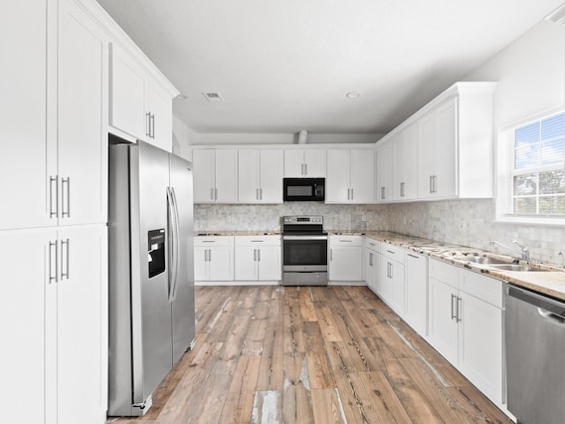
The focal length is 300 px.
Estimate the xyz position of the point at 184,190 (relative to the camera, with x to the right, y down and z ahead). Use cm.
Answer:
(-83, -18, 260)

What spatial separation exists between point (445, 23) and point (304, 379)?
2.85 m

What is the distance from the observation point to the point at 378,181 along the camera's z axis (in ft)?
16.8

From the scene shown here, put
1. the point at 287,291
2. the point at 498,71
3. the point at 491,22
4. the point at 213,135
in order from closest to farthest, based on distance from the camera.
1. the point at 491,22
2. the point at 498,71
3. the point at 287,291
4. the point at 213,135

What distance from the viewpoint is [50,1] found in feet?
4.47

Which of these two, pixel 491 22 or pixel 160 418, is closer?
pixel 160 418

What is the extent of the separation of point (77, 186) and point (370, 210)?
486 centimetres

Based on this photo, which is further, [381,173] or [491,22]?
[381,173]

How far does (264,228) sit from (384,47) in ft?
12.2

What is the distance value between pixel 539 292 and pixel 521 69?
75.4 inches

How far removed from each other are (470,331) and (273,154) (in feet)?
13.0

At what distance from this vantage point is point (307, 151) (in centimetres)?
531

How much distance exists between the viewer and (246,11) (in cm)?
216

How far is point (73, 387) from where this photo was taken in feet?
5.02

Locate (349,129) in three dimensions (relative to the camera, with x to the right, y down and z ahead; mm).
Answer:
(1196, -1459, 5395)

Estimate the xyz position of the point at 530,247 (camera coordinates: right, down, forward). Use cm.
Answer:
(196, 28, 236)

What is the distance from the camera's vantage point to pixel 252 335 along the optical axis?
3.08m

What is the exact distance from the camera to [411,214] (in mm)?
4590

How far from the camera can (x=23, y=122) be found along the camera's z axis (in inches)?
48.5

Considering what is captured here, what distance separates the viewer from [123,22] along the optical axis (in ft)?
7.59

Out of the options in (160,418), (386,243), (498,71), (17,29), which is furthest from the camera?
(386,243)

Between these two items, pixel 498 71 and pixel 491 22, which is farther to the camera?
pixel 498 71

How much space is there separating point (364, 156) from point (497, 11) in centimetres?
319
